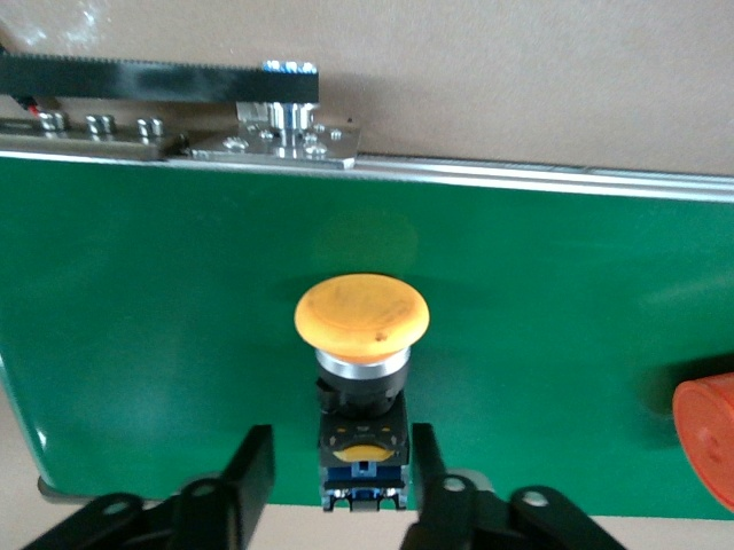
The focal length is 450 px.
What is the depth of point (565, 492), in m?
0.191
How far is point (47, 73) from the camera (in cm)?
12.7
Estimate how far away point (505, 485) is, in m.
0.189
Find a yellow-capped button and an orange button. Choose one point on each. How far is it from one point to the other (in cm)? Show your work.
Yellow-capped button: pixel (360, 317), depth ≈ 13.3 cm
Orange button: pixel (702, 401), depth ≈ 15.4 cm
Gap in the image plane ≈ 12.3 cm
Depth gap = 15.4 − 13.3 = 2.1 cm
Straight-line distance = √(gap in the image plane² + depth gap²) = √(12.3² + 2.1²) = 12.5 cm
